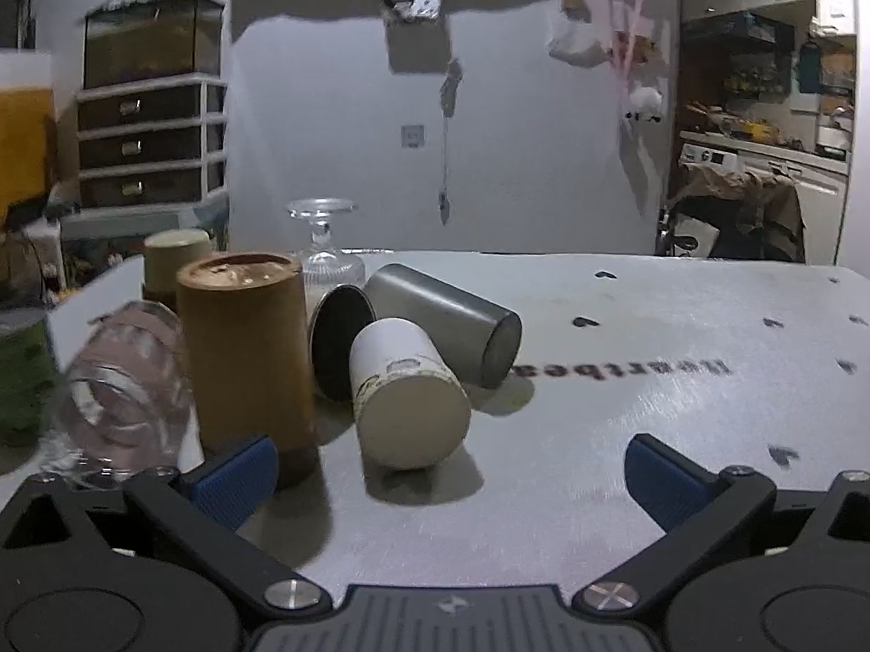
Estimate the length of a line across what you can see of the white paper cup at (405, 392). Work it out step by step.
Actual span ≈ 5.9 cm
Opposite edges: (354, 400), (459, 384)
Span in pixels = √((459 - 354)² + (400 - 384)²) = 106 px
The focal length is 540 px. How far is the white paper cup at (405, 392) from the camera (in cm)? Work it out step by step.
Depth = focal length · actual span / span in pixels = 540 · 5.9 / 106 = 30.1 cm
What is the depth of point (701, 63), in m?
3.14
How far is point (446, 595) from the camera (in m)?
0.06
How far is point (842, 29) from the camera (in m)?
1.59
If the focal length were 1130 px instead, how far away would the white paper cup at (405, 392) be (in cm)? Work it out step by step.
Depth = focal length · actual span / span in pixels = 1130 · 5.9 / 106 = 62.9 cm
